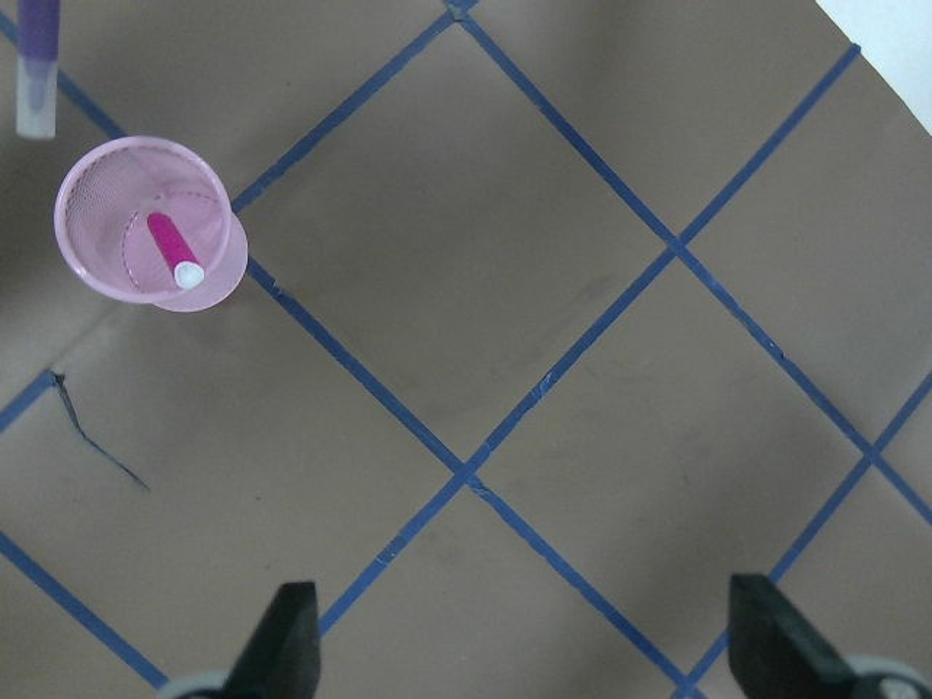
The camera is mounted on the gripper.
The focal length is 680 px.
The purple pen sideways from the fingers: how far? (in centimetres)

21.6 to the left

How much approach distance remains between the fingertips and the purple pen? (in centimetres)

17.6

